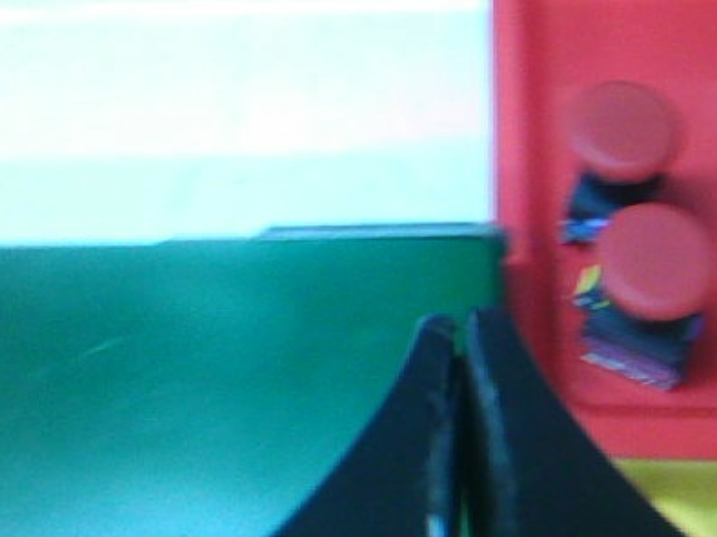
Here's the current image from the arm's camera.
width of the red button at x=623, y=128 more than 19 millimetres? Write 1 for yes and 0 for no. 1
Determine whether the red button at x=623, y=128 must move left or right to become horizontally centred in the image. left
